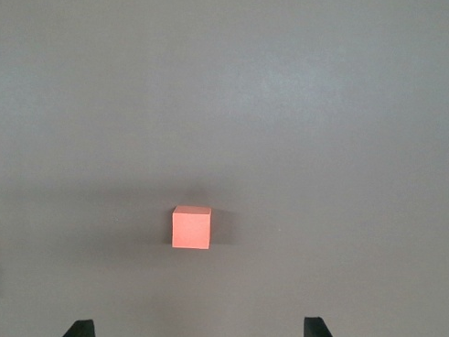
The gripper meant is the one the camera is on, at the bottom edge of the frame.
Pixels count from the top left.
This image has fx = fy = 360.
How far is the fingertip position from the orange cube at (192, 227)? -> approx 42.8 cm
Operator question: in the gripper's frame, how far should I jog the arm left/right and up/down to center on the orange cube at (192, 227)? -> 3.7 cm left; 4.3 cm down
